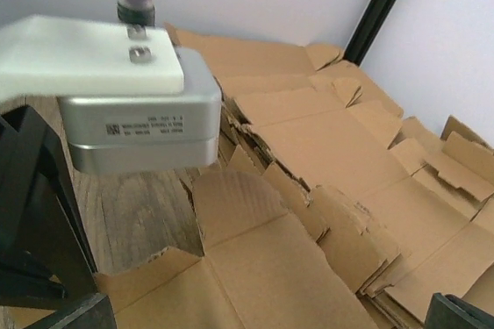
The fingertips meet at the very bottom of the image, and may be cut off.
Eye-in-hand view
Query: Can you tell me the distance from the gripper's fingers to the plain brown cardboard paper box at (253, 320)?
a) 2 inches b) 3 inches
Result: b
